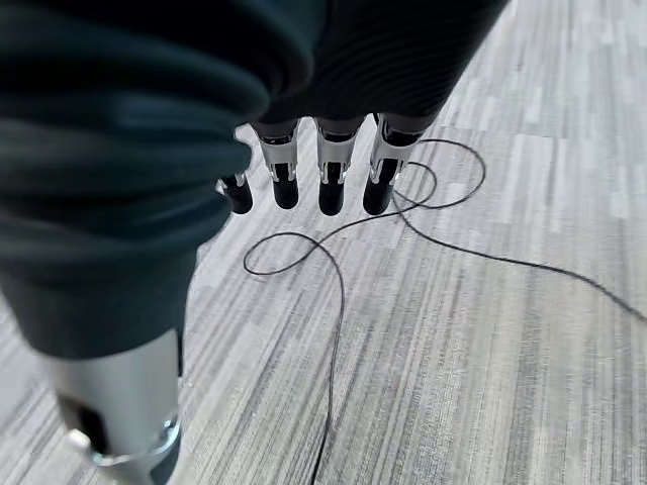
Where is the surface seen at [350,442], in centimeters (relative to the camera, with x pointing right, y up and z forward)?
(6.8, -30.4, 53.0)

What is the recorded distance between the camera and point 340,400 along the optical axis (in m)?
0.561

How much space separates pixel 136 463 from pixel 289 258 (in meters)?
0.654

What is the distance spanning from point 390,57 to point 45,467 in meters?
0.852

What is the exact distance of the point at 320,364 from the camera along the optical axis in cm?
59.6

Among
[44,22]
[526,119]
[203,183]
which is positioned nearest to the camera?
[44,22]

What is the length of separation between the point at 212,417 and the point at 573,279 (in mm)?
714

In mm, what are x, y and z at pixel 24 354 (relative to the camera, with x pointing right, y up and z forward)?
(-634, -213, 708)

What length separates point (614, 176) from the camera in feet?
2.290

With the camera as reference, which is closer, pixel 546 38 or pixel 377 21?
pixel 377 21

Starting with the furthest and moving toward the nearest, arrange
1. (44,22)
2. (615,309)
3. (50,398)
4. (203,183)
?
(50,398)
(615,309)
(203,183)
(44,22)

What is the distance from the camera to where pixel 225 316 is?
675 millimetres

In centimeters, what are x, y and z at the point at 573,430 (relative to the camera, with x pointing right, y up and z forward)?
(40.4, -26.3, 48.5)

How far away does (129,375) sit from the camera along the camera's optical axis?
0.060 m

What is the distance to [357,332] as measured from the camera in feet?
2.008

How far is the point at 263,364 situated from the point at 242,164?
58.9cm

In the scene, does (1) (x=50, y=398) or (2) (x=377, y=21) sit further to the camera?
(1) (x=50, y=398)

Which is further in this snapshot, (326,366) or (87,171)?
(326,366)

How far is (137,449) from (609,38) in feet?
4.591

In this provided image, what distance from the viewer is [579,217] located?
66.0cm

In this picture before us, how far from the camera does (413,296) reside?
0.627 meters

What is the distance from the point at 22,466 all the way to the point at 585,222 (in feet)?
3.975

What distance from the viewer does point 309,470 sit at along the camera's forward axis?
0.522 metres
